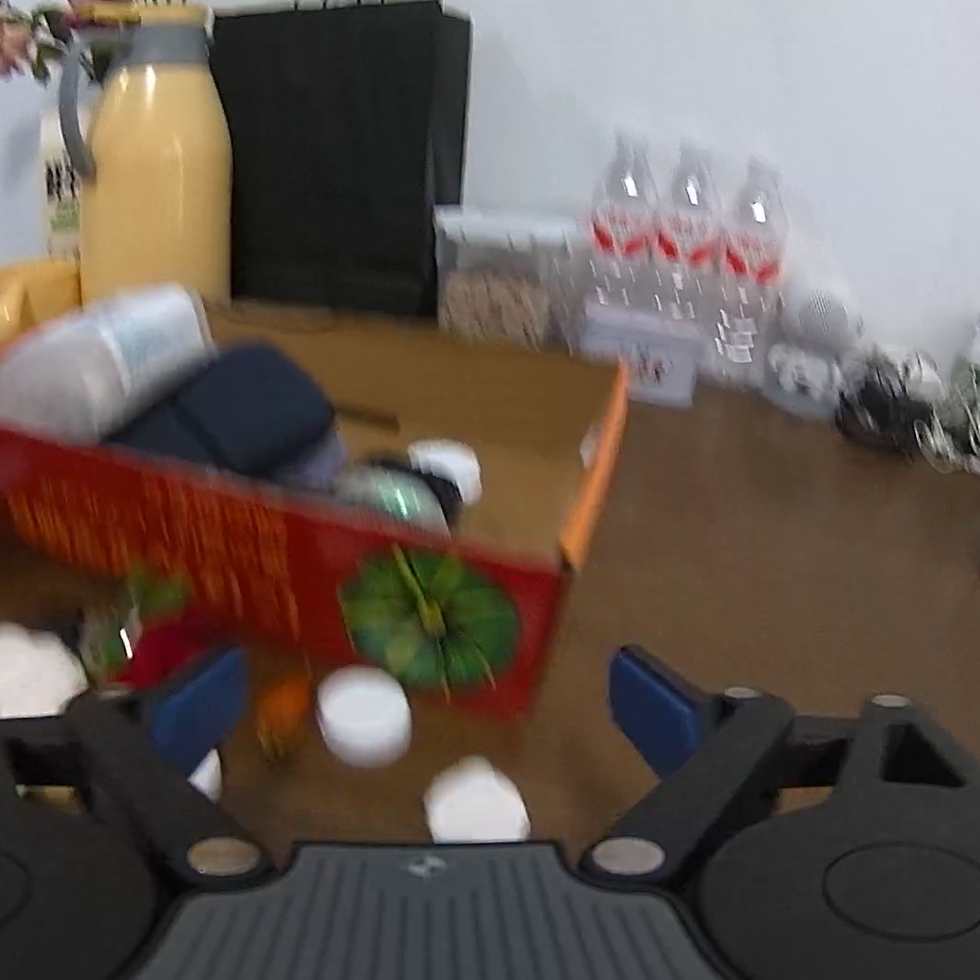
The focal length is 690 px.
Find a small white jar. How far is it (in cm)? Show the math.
Position in the image: (363, 717)
Edge pixels: (316, 717), (411, 717)
Apparent size = 411 − 316 = 95 px
Physical size ≈ 3.1 cm
Depth = focal length × physical size ÷ apparent size = 690 × 3.1 ÷ 95 = 22.5 cm
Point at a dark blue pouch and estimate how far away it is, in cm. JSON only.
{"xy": [233, 416], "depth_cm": 30.9}
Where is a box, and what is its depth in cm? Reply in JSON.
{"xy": [280, 536], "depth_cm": 21.6}
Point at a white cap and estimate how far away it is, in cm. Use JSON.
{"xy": [474, 810], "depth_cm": 17.9}
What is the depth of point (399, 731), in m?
0.21
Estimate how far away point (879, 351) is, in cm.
55.2
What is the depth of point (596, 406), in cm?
39.6
